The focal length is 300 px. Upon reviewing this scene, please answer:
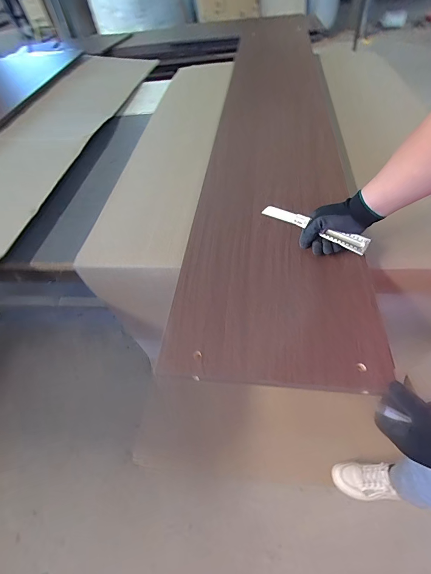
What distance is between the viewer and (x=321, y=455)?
1.001 metres

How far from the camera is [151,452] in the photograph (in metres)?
1.046

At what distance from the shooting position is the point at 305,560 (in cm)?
83.5

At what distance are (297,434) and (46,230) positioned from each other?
1040 mm

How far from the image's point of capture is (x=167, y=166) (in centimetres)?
124.8

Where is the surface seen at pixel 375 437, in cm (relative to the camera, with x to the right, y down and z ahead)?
(53.7, 50.7, 99.5)

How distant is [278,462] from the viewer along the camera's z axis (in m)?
1.002

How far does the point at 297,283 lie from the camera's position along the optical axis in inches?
21.03

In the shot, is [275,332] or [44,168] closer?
[275,332]

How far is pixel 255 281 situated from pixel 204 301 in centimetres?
10.5

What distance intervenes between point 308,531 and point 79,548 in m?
0.685

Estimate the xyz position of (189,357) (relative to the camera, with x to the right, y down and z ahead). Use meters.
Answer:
(-0.041, 0.110, 0.465)

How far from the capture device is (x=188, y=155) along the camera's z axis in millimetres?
1317

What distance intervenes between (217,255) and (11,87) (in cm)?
193.8

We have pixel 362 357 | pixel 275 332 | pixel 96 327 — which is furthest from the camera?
pixel 96 327

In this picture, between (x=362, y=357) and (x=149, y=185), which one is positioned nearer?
(x=362, y=357)

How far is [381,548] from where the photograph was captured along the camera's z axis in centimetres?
83.7

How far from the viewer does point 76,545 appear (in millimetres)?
892

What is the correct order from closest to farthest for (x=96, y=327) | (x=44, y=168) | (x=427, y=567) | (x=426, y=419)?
(x=426, y=419)
(x=427, y=567)
(x=44, y=168)
(x=96, y=327)

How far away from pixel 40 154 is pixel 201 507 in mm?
1270

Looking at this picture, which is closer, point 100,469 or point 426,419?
point 426,419

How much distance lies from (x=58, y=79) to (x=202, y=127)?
67.3 centimetres

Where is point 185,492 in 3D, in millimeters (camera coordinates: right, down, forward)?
(-98, 662, 952)
